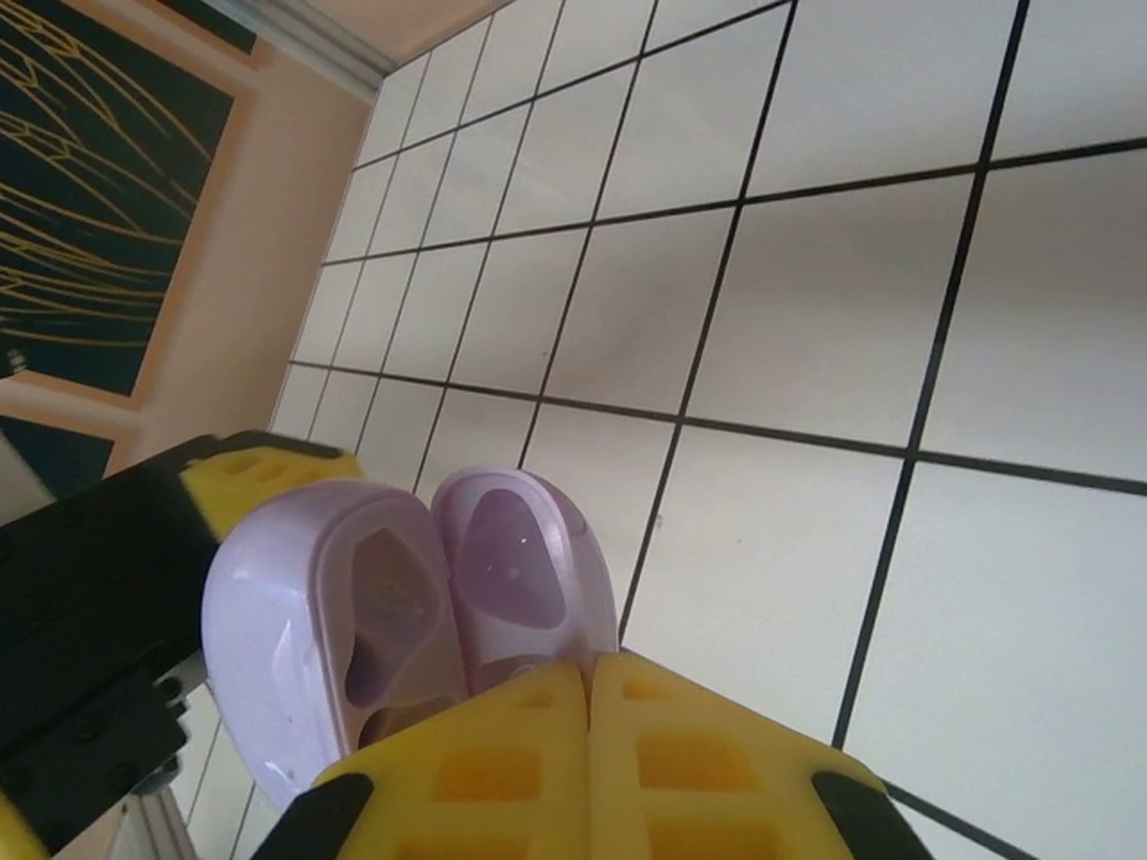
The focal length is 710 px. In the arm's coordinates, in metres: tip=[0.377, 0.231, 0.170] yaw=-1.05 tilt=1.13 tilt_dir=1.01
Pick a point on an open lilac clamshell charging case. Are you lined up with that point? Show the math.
Open lilac clamshell charging case: pixel (384, 619)
Going straight down, the gripper lands at: (994, 737)
Error right in the image ≈ -0.011 m
Error up in the image ≈ 0.009 m
Image right, in the arm's axes = (cos(yaw), sin(yaw)) = (cos(-1.05), sin(-1.05)) = (0.498, -0.867)
Image up, in the arm's axes = (-sin(yaw), cos(yaw)) = (0.867, 0.498)
Move = error right * image right + error up * image up = -0.011 * (0.498, -0.867) + 0.009 * (0.867, 0.498) = (0.002, 0.014) m
New position = tip + move = (0.377, 0.231) + (0.002, 0.014) = (0.379, 0.245) m
Length of the move = sqrt(0.002^2 + 0.014^2) = 0.014 m
Lined up (within 0.02 m)? 0.014 < 0.02, so yes
